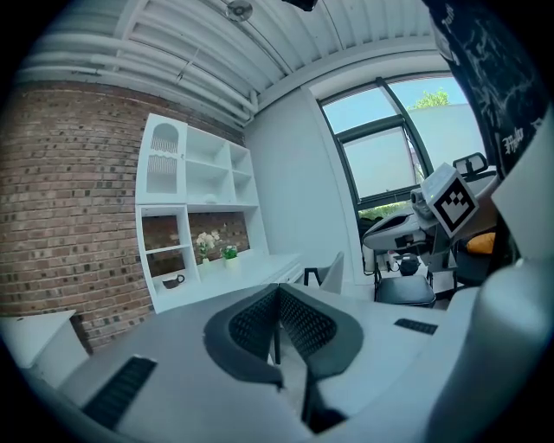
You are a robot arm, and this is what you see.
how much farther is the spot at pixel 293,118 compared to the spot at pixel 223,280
24.3 inches
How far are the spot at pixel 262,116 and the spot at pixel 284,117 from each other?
14.8 inches
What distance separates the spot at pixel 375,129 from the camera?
44.4 inches
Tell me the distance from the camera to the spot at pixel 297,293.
3.5 inches
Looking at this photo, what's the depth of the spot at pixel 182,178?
27.8 inches
